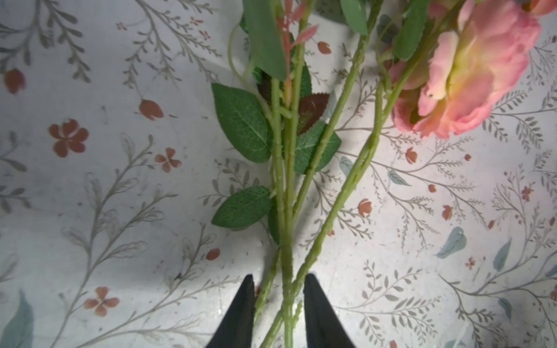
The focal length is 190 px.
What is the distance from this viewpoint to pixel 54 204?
0.313 feet

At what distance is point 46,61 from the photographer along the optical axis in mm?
94

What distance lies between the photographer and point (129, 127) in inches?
4.04

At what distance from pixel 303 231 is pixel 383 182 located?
6.8 centimetres

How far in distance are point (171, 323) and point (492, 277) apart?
0.26m

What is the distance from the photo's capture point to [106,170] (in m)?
0.10

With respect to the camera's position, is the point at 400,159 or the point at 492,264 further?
the point at 492,264

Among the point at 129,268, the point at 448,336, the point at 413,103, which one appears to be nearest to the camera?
the point at 129,268

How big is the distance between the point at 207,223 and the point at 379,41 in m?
0.16

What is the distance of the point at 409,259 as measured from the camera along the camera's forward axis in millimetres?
149

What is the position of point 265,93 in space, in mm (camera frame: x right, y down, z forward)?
(-7, -39, 101)

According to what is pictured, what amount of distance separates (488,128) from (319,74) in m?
0.16

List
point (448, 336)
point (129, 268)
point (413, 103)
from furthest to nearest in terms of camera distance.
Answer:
point (448, 336), point (413, 103), point (129, 268)

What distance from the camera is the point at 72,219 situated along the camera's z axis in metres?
0.10

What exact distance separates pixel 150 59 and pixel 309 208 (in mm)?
121

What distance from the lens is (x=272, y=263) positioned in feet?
0.40

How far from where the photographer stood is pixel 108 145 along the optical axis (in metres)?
0.10

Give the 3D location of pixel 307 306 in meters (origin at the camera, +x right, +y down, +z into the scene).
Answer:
(0.012, 0.054, 0.086)

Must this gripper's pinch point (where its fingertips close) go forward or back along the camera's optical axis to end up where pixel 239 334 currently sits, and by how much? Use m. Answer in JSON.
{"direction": "back", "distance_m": 0.032}

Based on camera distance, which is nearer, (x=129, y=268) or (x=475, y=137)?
(x=129, y=268)

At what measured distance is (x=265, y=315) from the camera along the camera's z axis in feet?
0.40

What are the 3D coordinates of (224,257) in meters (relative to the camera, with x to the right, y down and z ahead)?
(-0.032, 0.046, 0.116)

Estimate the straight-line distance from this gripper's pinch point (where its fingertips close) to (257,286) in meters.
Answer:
0.03

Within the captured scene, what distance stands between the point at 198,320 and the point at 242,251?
0.04m

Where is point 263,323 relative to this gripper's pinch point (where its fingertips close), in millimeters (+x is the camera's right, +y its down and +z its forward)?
(-9, 36, 28)

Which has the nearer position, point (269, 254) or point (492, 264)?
point (269, 254)

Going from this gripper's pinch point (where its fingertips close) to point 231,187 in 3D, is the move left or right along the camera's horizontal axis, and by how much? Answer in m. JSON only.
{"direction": "left", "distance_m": 0.027}
